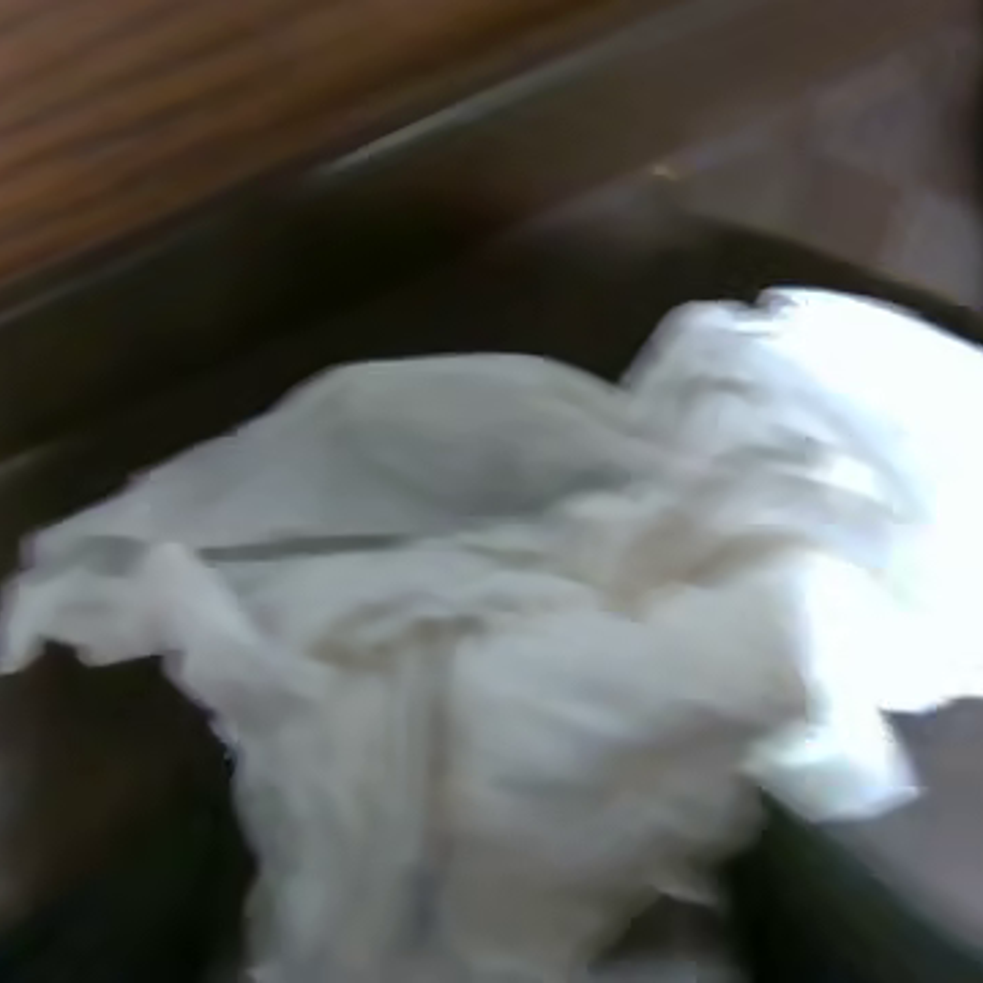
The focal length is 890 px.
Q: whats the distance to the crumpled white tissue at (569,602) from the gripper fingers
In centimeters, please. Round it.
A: 3 cm
